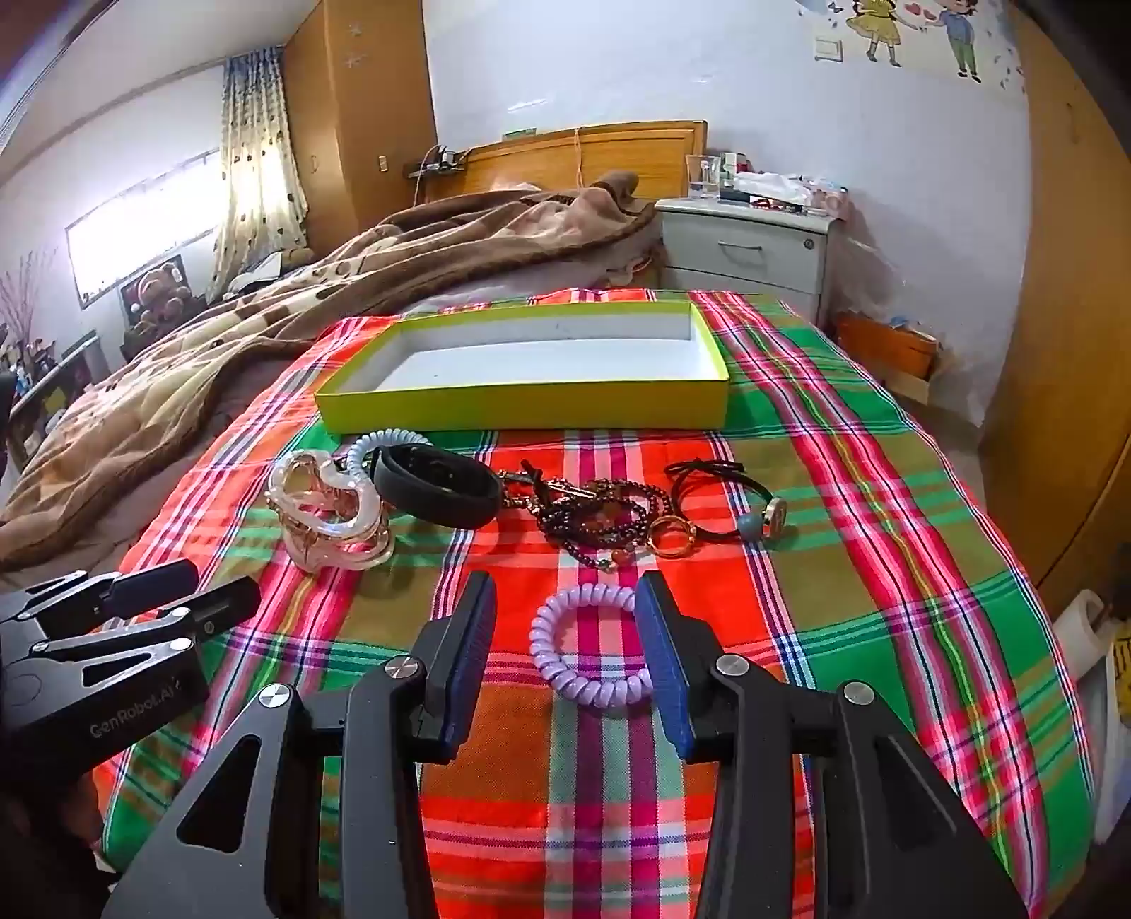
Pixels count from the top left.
* **the black wristband seen at (414, 483) - width (cm):** 6
* **closest between the black wristband seen at (414, 483) and the yellow-green box:** black wristband
